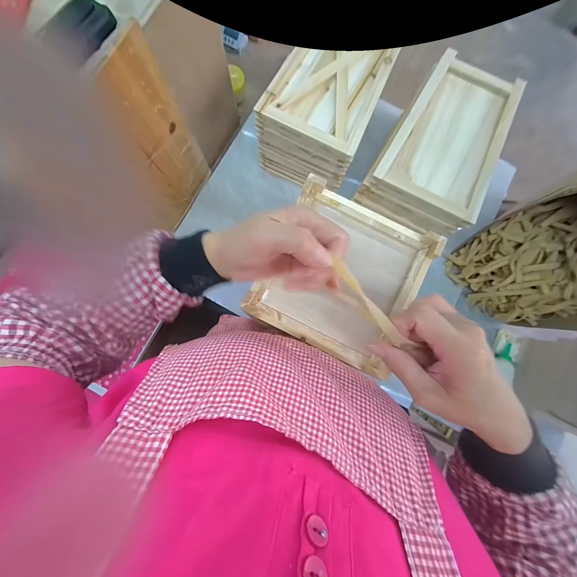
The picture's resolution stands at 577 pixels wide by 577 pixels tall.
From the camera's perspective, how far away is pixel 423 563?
0.143 meters

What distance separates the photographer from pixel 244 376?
18.3 centimetres

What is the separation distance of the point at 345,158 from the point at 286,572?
60.1 cm

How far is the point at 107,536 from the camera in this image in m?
0.108

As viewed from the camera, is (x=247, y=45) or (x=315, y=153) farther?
(x=247, y=45)

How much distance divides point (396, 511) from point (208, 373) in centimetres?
15.7

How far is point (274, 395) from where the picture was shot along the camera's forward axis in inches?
7.25

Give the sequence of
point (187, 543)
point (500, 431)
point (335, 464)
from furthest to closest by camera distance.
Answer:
point (500, 431)
point (335, 464)
point (187, 543)

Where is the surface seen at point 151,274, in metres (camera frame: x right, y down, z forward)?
(-0.121, -0.013, 0.215)

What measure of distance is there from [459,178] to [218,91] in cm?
60.5

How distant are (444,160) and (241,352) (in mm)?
626

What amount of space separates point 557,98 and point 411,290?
1.073m

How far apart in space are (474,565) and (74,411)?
278 mm

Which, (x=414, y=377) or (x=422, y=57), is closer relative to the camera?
(x=414, y=377)

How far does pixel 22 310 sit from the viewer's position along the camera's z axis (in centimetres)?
21.3

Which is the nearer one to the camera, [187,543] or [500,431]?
[187,543]

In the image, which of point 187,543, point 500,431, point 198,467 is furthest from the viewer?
point 500,431

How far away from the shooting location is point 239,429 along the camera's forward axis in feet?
0.490

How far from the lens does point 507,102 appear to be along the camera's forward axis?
1.864ft

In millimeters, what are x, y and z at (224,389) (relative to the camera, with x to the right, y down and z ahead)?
(-45, 71, 172)

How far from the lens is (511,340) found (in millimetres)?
666

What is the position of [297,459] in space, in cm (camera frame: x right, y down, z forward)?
(0.6, 10.8, 15.4)

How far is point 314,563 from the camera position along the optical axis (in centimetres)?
11.7
